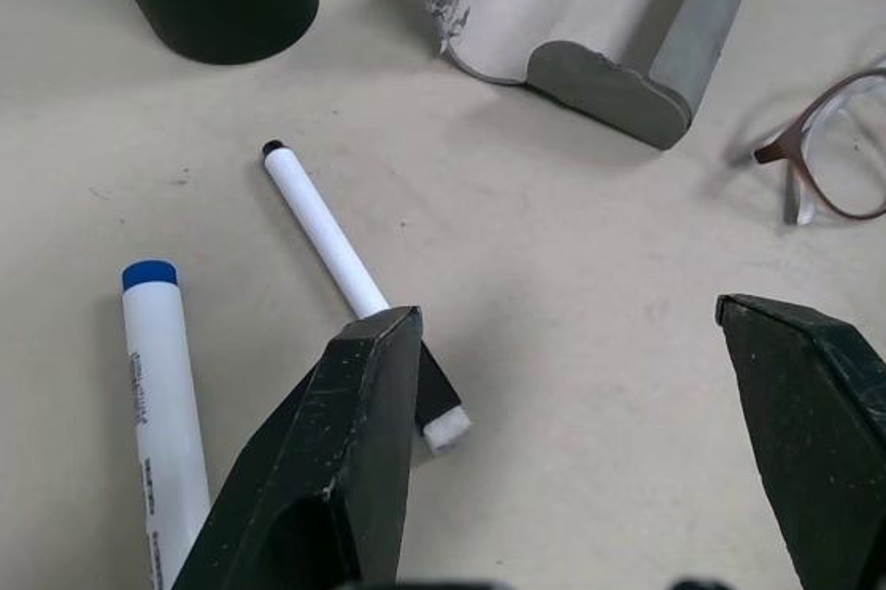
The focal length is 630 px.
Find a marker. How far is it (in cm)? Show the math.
Location: (175, 479)
Edge pixels: (136, 436), (199, 430)
Apparent span = sqrt((199 - 136)^2 + (436 - 430)^2) = 63 px
Real span ≈ 1.3 cm
Distance = focal length * real span / apparent span = 630 * 1.3 / 63 = 13.0 cm
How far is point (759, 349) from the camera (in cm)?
9.3
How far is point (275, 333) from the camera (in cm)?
16.2
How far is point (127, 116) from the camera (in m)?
0.19
